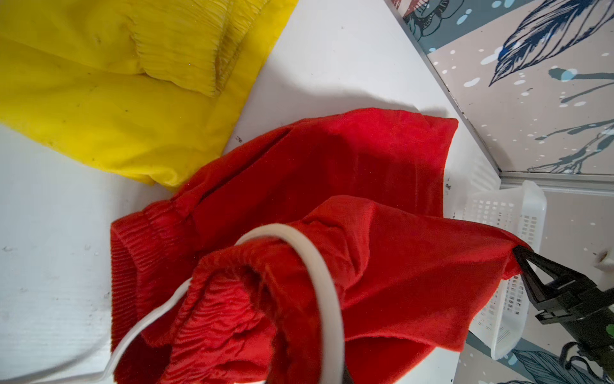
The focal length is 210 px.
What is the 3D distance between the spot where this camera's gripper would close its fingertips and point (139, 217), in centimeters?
12.3

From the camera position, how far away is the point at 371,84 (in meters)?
0.305

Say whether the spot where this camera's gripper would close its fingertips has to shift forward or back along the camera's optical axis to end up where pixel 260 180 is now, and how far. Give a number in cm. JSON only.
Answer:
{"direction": "forward", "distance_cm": 10.2}

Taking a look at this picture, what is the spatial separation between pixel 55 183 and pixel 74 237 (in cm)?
3.7

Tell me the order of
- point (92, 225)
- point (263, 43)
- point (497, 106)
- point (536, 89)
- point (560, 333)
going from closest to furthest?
point (92, 225), point (263, 43), point (536, 89), point (497, 106), point (560, 333)

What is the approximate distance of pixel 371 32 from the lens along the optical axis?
29.5 cm

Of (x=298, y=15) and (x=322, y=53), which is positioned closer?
(x=298, y=15)

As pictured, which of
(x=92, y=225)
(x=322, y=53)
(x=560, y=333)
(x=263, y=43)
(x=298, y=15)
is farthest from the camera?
(x=560, y=333)

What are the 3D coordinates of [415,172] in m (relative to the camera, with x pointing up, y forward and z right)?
(0.024, 0.377, 0.193)

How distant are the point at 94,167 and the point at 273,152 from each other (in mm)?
124

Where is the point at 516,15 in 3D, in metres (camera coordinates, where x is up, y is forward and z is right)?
(0.235, 0.314, 0.308)

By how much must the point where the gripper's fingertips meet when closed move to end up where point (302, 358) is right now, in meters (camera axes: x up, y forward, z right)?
(0.003, -0.030, 0.000)

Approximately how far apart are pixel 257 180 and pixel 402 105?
0.281 m

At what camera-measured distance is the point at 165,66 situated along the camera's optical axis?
145 millimetres

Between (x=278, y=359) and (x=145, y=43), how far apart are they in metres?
0.172

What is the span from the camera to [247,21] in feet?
0.595

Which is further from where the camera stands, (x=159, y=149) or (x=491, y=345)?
(x=491, y=345)

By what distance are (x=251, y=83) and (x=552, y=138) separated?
710mm

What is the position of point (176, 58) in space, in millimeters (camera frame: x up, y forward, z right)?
(79, 142, -85)

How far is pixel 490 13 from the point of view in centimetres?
32.1

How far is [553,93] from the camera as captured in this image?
0.409 meters

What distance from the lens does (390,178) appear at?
33.8 centimetres

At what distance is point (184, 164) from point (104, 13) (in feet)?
0.291

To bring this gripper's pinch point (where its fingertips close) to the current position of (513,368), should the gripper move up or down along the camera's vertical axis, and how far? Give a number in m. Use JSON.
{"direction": "down", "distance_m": 0.407}

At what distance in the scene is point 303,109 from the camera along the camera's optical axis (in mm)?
247

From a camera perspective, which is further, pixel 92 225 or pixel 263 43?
pixel 263 43

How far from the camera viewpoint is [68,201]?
14.8 centimetres
